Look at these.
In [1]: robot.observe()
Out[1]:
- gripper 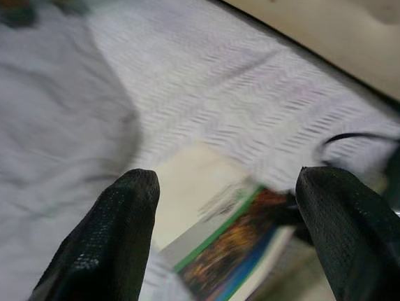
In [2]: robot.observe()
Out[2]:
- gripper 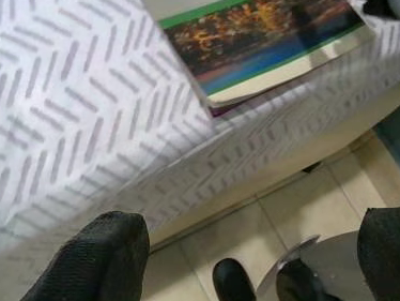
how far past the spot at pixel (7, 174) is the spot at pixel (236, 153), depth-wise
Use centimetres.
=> 13.3 cm.
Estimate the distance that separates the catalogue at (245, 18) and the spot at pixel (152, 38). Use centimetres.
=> 9.3 cm.
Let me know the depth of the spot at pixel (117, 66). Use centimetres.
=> 37.8 cm.
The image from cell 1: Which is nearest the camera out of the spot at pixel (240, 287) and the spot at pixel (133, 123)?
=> The spot at pixel (240, 287).
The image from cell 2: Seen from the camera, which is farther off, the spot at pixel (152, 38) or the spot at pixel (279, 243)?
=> The spot at pixel (279, 243).
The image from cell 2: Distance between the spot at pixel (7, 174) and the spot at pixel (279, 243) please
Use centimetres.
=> 59.6 cm.
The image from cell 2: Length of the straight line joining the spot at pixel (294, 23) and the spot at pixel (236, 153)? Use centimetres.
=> 14.4 cm.
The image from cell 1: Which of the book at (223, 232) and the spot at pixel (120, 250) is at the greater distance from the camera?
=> The book at (223, 232).
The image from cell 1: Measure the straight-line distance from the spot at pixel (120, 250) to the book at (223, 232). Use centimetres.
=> 41.8 cm.
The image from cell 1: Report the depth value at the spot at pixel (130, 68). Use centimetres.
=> 75.5 cm.
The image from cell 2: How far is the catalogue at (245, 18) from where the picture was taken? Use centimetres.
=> 42.0 cm.
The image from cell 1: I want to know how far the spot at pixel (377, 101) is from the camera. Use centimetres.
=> 59.4 cm.
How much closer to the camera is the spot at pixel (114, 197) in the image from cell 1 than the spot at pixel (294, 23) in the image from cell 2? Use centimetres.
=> 35.5 cm.
